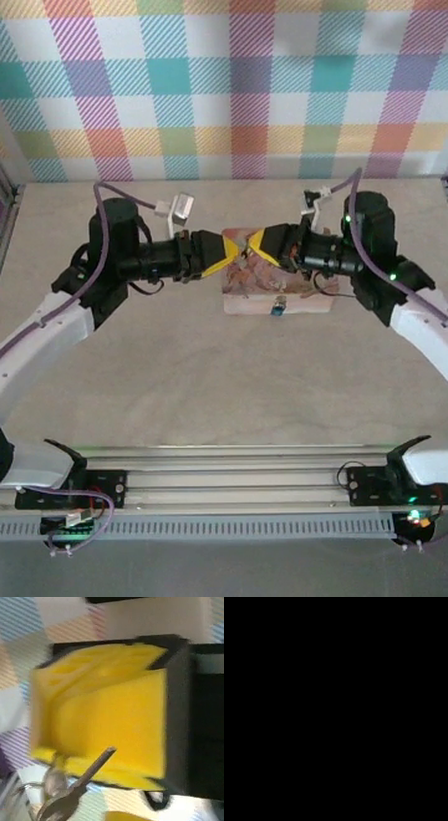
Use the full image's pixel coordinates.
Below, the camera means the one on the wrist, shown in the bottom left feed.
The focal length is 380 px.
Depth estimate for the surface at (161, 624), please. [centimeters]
19.3
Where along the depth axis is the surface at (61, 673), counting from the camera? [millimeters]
135
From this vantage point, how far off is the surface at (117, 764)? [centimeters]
11.8
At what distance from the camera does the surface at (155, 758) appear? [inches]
4.8
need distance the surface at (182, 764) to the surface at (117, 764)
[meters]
0.043
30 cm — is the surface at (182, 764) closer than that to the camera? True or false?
True
